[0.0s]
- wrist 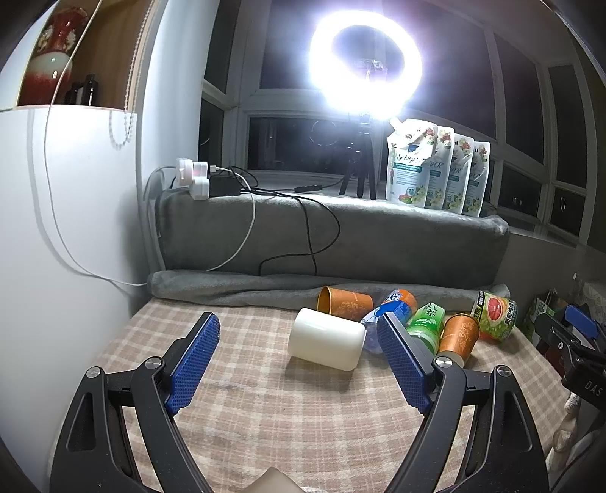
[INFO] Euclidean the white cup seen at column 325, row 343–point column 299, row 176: 100 centimetres
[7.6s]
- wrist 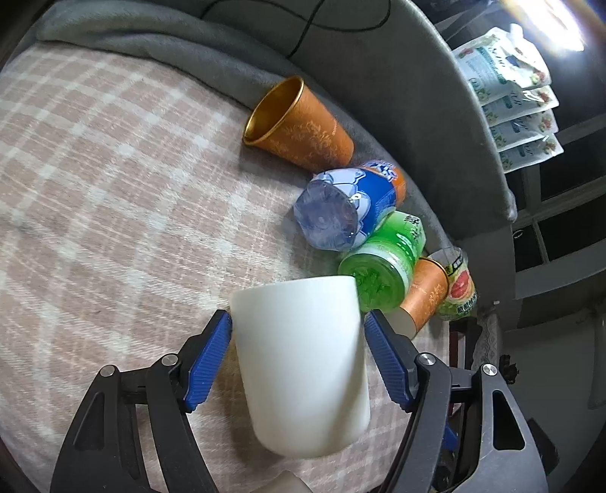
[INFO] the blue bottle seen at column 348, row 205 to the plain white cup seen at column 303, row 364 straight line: 11 centimetres
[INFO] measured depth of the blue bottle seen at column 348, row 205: 16 centimetres
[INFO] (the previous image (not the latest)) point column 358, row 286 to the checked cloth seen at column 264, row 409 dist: 28 centimetres
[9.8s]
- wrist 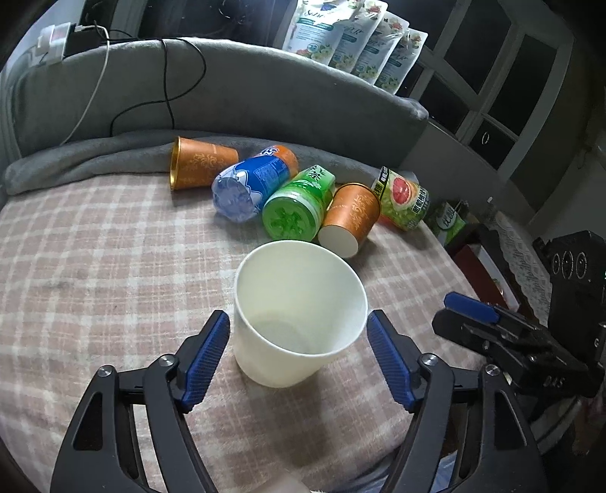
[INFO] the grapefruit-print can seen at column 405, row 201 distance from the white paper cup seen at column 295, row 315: 27 centimetres
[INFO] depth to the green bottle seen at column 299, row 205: 23 centimetres
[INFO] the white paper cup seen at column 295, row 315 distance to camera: 17 centimetres
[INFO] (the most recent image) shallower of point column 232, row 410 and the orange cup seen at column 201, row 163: point column 232, row 410
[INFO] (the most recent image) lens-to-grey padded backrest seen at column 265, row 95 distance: 29 centimetres
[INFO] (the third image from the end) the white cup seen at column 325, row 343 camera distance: 28 centimetres
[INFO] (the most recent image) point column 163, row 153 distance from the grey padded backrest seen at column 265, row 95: 17 centimetres
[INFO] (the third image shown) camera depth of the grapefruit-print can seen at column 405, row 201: 34 centimetres
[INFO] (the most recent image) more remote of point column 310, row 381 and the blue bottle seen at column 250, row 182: the blue bottle seen at column 250, row 182
